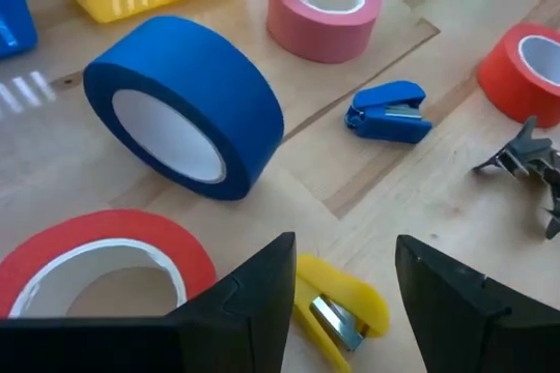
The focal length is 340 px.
If I tell someone standing where the camera is to look left of the pink tape roll near <320, 29> to find the red tape roll near <519, 68>, is that correct advice? no
If a vertical line through the gripper splits the frame and I delete the piece holding the blue tape roll near <183, 98>, is it the right or left piece that gets deleted? left
Suppose the blue tape roll near <183, 98> and the red tape roll near <519, 68> were shifted, keeping their distances from the camera, so it looked straight through both. Which would be in front, the blue tape roll near <183, 98> or the red tape roll near <519, 68>? the blue tape roll
When swapping the blue tape roll near <183, 98> and the red tape roll near <519, 68>, which object travels toward the right of the frame: the blue tape roll near <183, 98> or the red tape roll near <519, 68>? the blue tape roll
Someone ordered these by distance from the lens, farthest first: the blue tape roll near <183, 98>, then the red tape roll near <519, 68>. Is that wrong or correct? wrong
